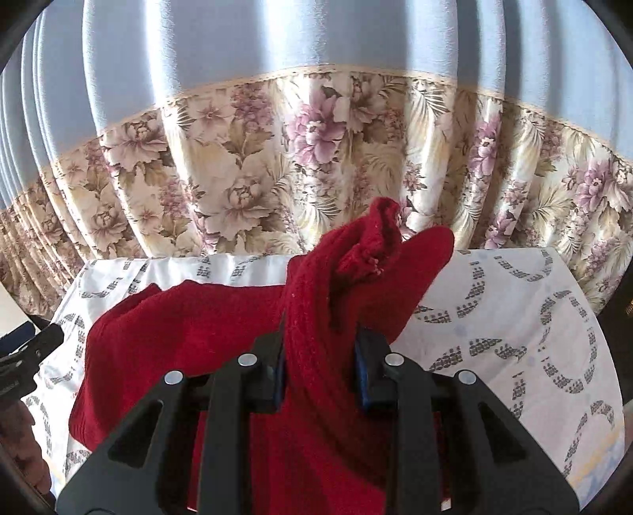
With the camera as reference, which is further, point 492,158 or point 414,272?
point 492,158

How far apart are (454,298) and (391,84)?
1.290 feet

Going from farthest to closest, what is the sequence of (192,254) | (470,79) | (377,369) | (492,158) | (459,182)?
(192,254) > (459,182) > (492,158) > (470,79) > (377,369)

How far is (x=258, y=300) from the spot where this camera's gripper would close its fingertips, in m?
0.14

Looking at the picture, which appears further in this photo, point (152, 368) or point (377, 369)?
point (152, 368)

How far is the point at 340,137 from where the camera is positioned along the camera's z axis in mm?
348

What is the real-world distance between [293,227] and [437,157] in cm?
33.2

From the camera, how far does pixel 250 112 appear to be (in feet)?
1.29

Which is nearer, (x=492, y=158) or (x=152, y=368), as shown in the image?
(x=152, y=368)

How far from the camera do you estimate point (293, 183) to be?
17.00 inches

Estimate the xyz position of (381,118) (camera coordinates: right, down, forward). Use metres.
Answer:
(0.131, -0.272, 0.427)

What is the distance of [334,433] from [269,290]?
0.686 feet

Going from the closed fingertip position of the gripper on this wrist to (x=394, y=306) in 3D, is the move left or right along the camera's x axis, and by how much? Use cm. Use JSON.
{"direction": "right", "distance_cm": 4.2}

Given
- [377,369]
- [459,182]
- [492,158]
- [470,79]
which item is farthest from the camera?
[459,182]

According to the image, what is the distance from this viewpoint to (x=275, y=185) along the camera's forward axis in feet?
1.65

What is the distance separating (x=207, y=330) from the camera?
0.22 metres

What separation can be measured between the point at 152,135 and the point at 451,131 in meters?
0.61

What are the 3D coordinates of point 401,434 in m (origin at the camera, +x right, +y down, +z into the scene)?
(0.021, 0.045, 0.046)

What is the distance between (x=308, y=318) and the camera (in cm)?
9.3

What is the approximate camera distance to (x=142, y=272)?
1.133 feet

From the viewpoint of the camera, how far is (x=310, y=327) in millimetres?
90

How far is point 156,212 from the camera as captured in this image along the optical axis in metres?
0.53

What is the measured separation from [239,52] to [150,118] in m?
0.27

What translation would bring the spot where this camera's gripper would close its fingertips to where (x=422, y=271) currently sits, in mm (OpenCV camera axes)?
(65, -25, 14)

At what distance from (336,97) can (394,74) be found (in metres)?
0.16

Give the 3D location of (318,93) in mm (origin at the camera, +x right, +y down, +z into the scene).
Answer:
(3, -227, 295)

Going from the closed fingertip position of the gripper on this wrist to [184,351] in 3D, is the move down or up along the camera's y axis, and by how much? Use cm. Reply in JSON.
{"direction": "down", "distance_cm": 5.9}
